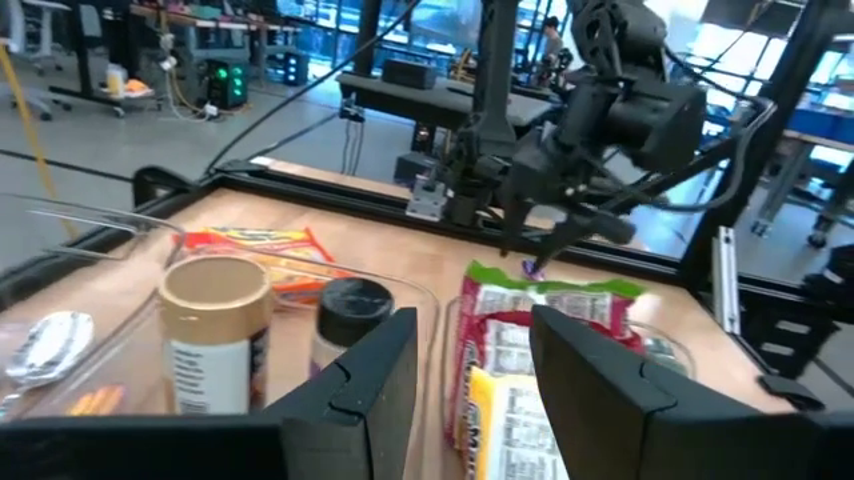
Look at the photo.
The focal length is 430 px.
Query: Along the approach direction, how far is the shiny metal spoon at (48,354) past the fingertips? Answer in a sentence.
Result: The forward distance from the fingertips along the tool axis to the shiny metal spoon at (48,354) is 14.8 centimetres.
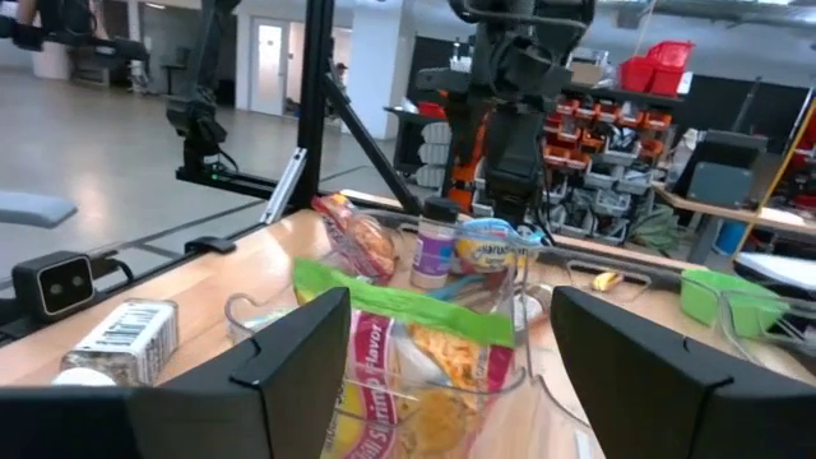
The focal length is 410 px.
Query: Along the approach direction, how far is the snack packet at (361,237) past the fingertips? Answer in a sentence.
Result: The forward distance from the fingertips along the tool axis to the snack packet at (361,237) is 35.4 centimetres.
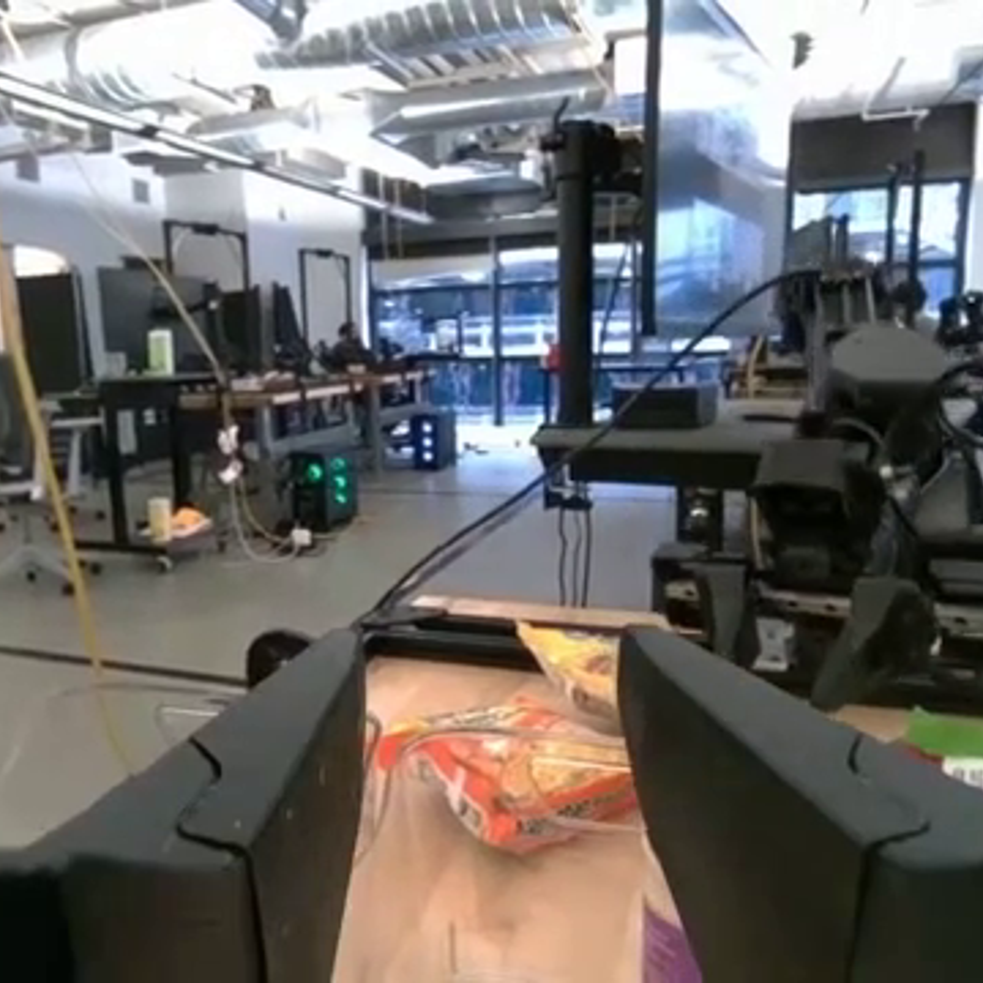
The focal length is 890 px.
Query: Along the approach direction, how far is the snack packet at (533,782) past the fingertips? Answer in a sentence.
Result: The forward distance from the fingertips along the tool axis to the snack packet at (533,782) is 29.0 centimetres.
